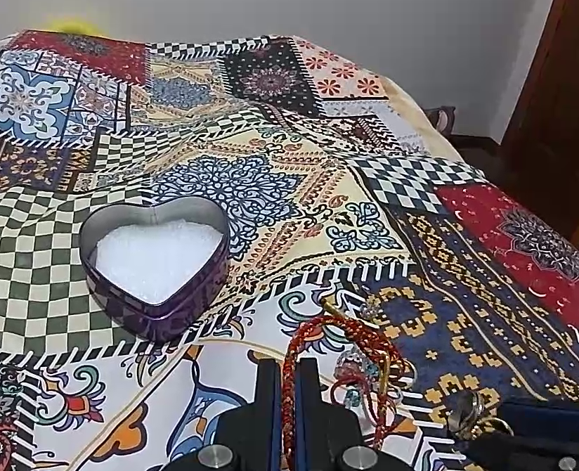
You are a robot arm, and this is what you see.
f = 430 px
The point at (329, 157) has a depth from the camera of 38 centimetres.
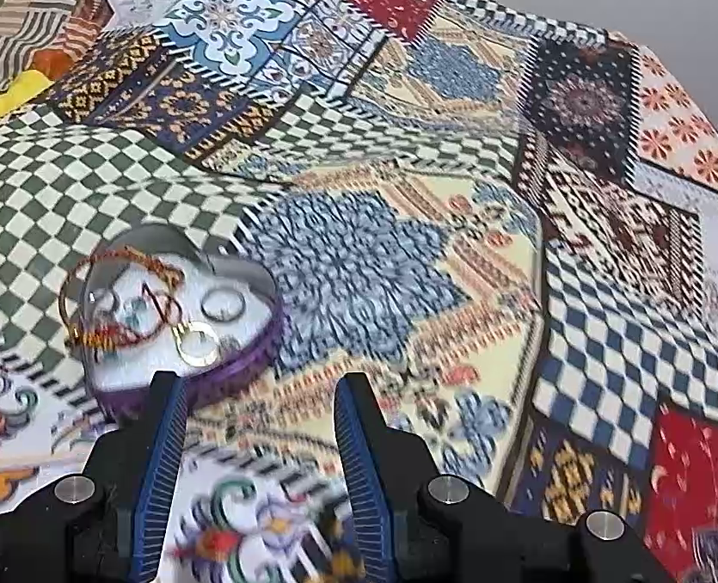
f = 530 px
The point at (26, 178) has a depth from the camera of 29 centimetres.
